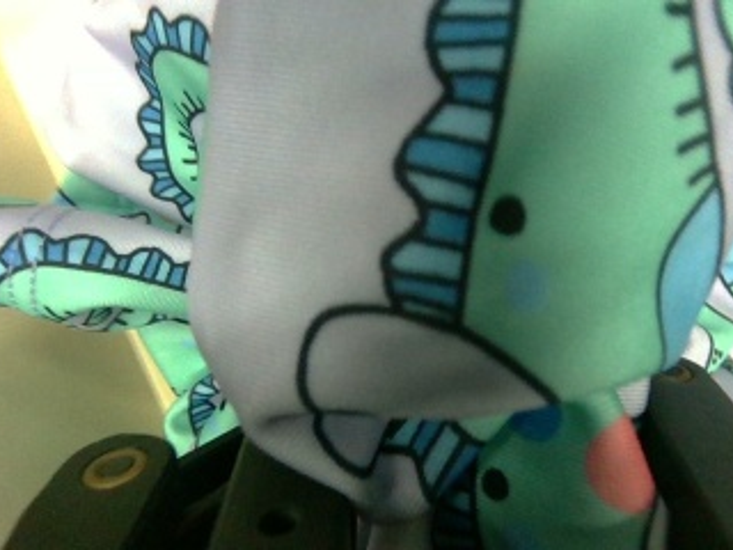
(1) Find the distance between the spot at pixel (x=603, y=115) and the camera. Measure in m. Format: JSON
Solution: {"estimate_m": 0.048}
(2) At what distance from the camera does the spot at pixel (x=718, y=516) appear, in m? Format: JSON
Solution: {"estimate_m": 0.051}
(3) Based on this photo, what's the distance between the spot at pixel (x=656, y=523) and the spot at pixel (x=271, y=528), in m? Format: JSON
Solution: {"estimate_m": 0.047}
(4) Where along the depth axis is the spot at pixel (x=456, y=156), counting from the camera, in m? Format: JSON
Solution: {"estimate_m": 0.050}
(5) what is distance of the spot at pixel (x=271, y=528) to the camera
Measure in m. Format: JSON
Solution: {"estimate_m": 0.059}
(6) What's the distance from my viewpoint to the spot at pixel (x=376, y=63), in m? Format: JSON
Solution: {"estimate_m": 0.050}
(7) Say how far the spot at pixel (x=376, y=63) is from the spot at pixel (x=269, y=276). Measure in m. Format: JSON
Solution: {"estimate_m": 0.025}
